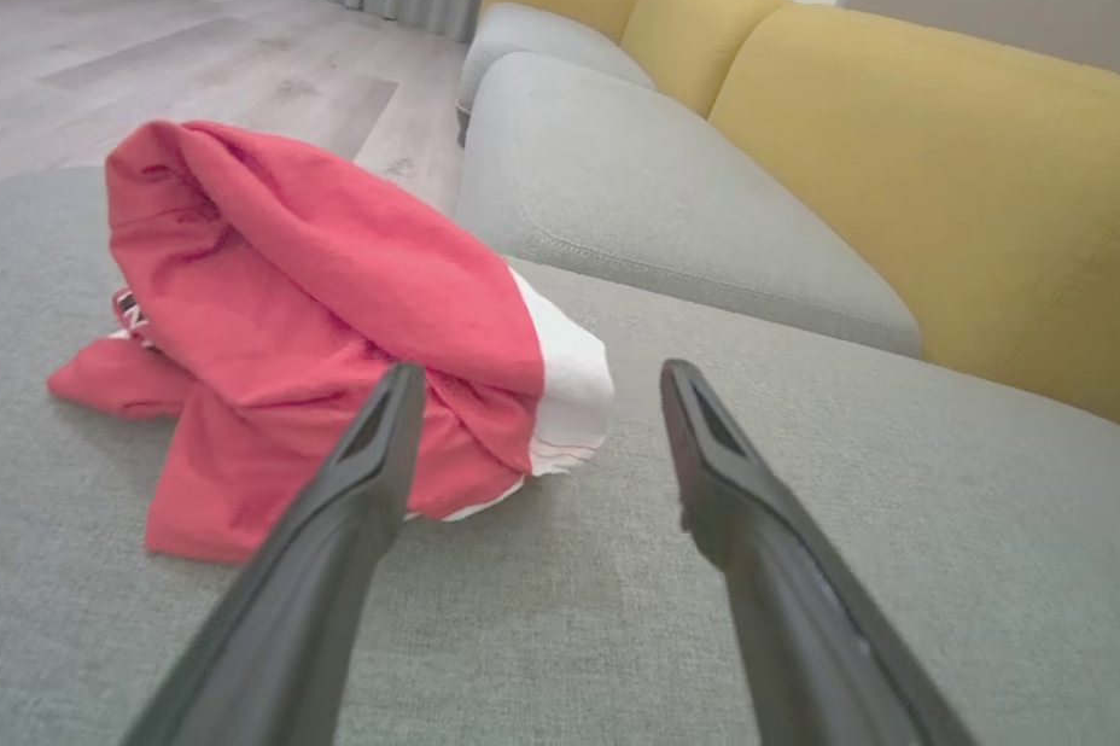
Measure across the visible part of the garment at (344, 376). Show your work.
Physical size ≈ 18.0 cm
Edge pixels: (116, 317), (601, 444)
Size in pixels = √((601 − 116)² + (444 − 317)²) = 501 px
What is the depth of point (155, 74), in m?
1.536
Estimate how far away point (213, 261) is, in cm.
20.1
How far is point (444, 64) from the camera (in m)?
2.669
